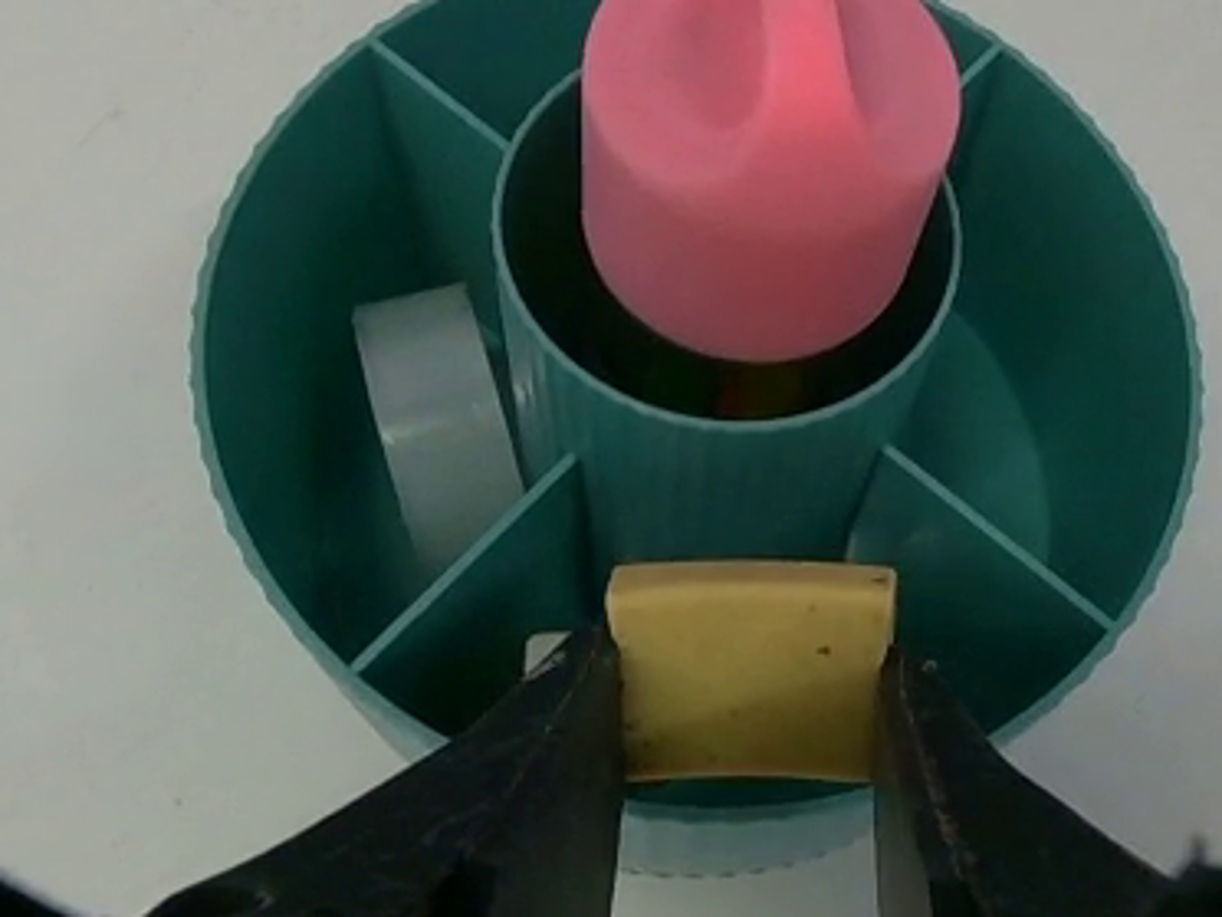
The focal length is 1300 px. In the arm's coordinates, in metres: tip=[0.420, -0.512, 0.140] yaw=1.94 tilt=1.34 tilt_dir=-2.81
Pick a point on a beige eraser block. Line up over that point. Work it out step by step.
Beige eraser block: at (753, 658)
Where the gripper would land: (748, 682)
Error right in the picture ≈ 0.000 m
Error up in the picture ≈ 0.000 m
Picture right, in the arm's axes = (cos(yaw), sin(yaw)) = (cos(1.94), sin(1.94)) = (-0.361, 0.933)
Picture up, in the arm's axes = (-sin(yaw), cos(yaw)) = (-0.933, -0.361)
Move = error right · picture right + error up · picture up = 0.000 · (-0.361, 0.933) + 0.000 · (-0.933, -0.361) = (0.000, 0.000) m
New position = tip + move = (0.420, -0.512) + (0.000, 0.000) = (0.420, -0.512) m
Distance to move = √(0.000² + 0.000²) = 0.000 m
Lined up to begin with (within 0.02 m)? 0.000 < 0.02, so yes
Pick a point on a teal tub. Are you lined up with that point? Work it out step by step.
Teal tub: at (274, 281)
Where the gripper would land: (748, 682)
Error right in the picture ≈ -0.073 m
Error up in the picture ≈ 0.073 m
Picture right, in the arm's axes = (cos(yaw), sin(yaw)) = (cos(1.94), sin(1.94)) = (-0.361, 0.933)
Picture up, in the arm's axes = (-sin(yaw), cos(yaw)) = (-0.933, -0.361)
Move = error right · picture right + error up · picture up = -0.073 · (-0.361, 0.933) + 0.073 · (-0.933, -0.361) = (-0.042, -0.094) m
New position = tip + move = (0.420, -0.512) + (-0.042, -0.094) = (0.378, -0.606) m
Distance to move = √((-0.042)² + (-0.094)²) = 0.103 m
Lined up (within 0.02 m)? 0.103 ≥ 0.02, so no
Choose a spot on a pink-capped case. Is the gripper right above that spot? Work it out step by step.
Pink-capped case: at (753, 129)
Where the gripper would land: (748, 682)
Error right in the picture ≈ -0.005 m
Error up in the picture ≈ 0.042 m
Picture right, in the arm's axes = (cos(yaw), sin(yaw)) = (cos(1.94), sin(1.94)) = (-0.361, 0.933)
Picture up, in the arm's axes = (-sin(yaw), cos(yaw)) = (-0.933, -0.361)
Move = error right · picture right + error up · picture up = -0.005 · (-0.361, 0.933) + 0.042 · (-0.933, -0.361) = (-0.037, -0.020) m
New position = tip + move = (0.420, -0.512) + (-0.037, -0.020) = (0.383, -0.532) m
Distance to move = √((-0.037)² + (-0.020)²) = 0.042 m
Lined up (within 0.02 m)? 0.042 ≥ 0.02, so no
